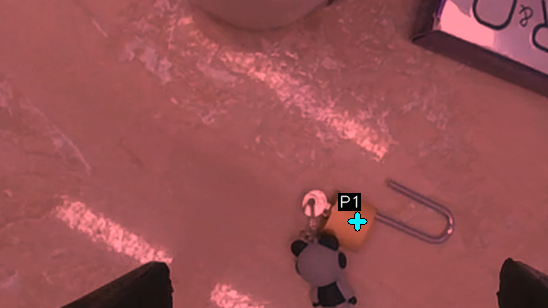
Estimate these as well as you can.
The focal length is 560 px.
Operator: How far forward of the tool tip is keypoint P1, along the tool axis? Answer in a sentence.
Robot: For the fingertips to be even with keypoint P1, the arm must advance 0.120 metres.
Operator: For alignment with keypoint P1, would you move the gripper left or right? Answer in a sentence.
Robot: For alignment with keypoint P1, the direction of travel is right.
